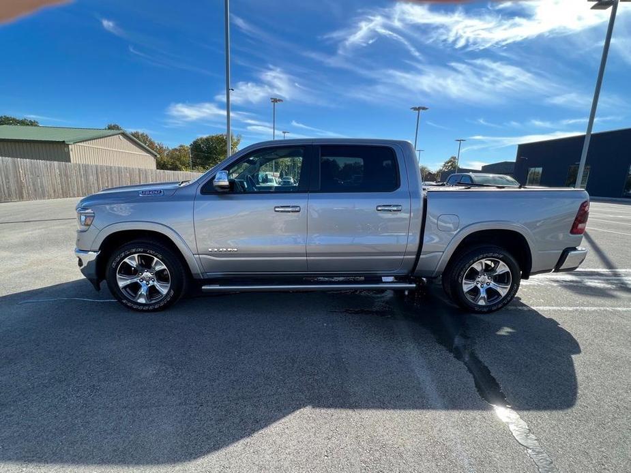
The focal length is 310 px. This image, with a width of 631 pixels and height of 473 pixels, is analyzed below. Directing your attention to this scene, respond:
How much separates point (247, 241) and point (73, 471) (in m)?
2.37

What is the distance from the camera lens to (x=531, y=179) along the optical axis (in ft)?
138

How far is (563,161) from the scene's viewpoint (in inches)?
1455

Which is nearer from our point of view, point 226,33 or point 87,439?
point 87,439

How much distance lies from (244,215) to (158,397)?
1.96 meters

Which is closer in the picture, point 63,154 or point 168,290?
point 168,290

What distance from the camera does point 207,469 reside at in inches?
71.6

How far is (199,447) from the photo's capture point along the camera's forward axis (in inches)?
77.7

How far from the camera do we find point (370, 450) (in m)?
1.97

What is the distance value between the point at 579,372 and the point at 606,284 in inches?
134

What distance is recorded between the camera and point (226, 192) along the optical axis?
363cm

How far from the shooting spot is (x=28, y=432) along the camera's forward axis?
205cm

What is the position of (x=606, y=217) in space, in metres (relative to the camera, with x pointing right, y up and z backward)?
(13.99, 0.90, -15.05)

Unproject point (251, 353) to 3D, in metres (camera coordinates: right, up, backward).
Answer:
(-0.62, -1.13, -3.02)

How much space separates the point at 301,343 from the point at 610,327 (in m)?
3.63

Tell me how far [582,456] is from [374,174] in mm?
2947

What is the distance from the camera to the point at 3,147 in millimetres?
26000

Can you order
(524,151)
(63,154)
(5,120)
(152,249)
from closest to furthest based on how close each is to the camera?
(152,249), (63,154), (524,151), (5,120)

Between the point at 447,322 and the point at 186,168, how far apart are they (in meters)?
62.3

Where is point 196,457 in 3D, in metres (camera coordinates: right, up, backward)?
(-0.73, -1.34, -1.90)

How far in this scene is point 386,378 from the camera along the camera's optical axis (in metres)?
2.68

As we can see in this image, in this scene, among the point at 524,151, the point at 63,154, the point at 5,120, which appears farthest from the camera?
the point at 5,120
